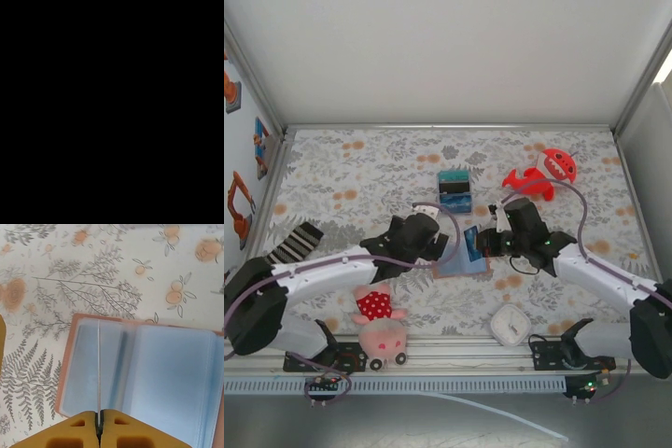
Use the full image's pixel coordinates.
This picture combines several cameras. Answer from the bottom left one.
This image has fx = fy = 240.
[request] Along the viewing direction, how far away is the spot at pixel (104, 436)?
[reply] 0.070 m
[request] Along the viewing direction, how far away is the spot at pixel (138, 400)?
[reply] 0.190 m
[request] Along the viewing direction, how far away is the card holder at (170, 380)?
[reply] 0.179 m
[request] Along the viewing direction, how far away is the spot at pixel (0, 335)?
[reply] 0.139 m
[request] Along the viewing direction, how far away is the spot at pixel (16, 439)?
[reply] 0.268 m
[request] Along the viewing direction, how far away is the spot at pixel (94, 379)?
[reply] 0.215 m
